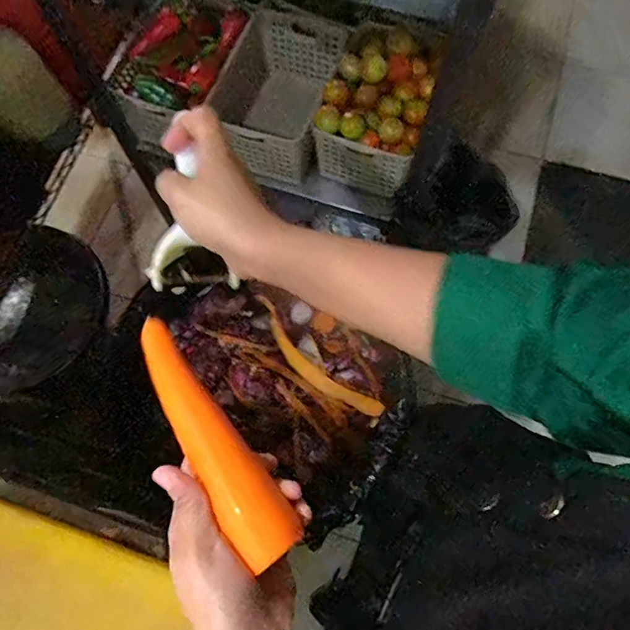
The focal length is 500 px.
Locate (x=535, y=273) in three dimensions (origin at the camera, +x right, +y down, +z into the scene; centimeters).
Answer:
(13.6, -2.5, 30.8)

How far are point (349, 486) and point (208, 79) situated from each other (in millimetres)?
723

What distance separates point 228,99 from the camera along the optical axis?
105.1 cm

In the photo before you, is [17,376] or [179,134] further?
[17,376]

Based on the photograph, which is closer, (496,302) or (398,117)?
(496,302)

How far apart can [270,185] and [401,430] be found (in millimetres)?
515

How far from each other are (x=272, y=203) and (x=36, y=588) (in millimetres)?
749

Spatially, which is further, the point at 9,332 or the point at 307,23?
the point at 9,332

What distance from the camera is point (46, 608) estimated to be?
383mm

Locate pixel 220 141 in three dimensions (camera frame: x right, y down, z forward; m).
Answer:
(-0.068, -0.125, 0.357)

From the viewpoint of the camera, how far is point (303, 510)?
0.310 m

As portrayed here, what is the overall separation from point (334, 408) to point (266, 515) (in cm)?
52.6

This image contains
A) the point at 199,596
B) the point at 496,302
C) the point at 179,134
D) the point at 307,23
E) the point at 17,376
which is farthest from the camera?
the point at 17,376

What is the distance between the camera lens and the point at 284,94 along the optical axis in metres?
1.023

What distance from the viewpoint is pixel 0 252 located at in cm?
98.4

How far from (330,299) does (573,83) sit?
0.436 metres

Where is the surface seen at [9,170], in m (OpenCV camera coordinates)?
(-0.590, -0.279, 0.962)

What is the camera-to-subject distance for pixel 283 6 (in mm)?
902

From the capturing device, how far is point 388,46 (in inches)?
32.77

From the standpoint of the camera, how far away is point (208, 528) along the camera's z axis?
0.287 m

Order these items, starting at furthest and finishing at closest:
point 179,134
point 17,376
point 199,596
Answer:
point 17,376 → point 179,134 → point 199,596

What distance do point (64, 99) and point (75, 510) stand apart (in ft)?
2.795

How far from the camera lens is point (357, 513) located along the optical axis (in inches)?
27.12
